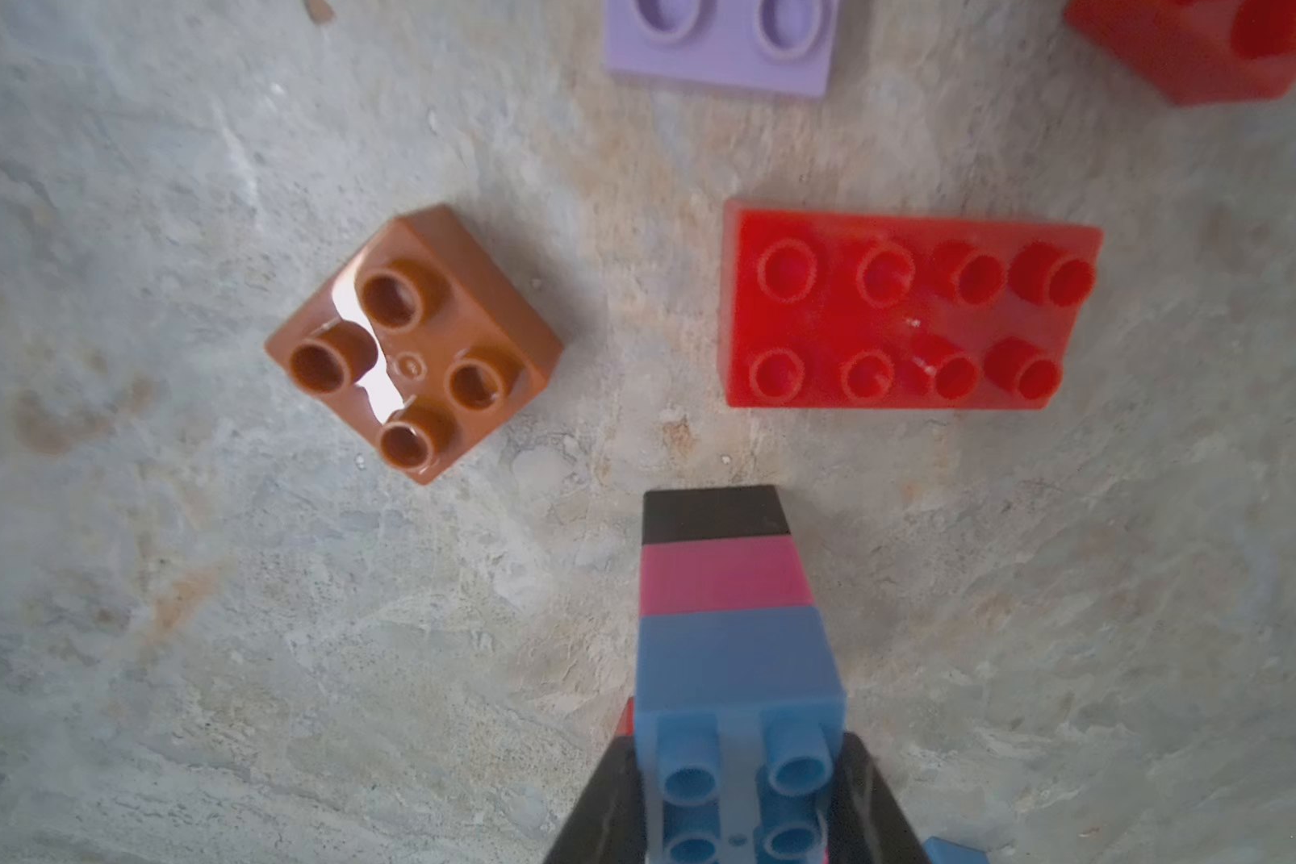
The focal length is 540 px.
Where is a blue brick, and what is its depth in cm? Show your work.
Location: (740, 693)
Edges: (637, 755), (837, 755)
Size in the image = 837 − 637 = 200 px
Actual size ≈ 3.0 cm
Distance = focal length × actual size / size in the image = 540 × 3.0 / 200 = 8.1 cm
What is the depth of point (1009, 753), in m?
0.19
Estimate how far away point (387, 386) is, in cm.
9.1
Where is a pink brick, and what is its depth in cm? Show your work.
Location: (734, 572)
Edges: (641, 580), (802, 569)
Size in the image = √((802 − 641)² + (580 − 569)²) = 161 px
Actual size ≈ 3.1 cm
Distance = focal length × actual size / size in the image = 540 × 3.1 / 161 = 10.4 cm
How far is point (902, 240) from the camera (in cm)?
9.2
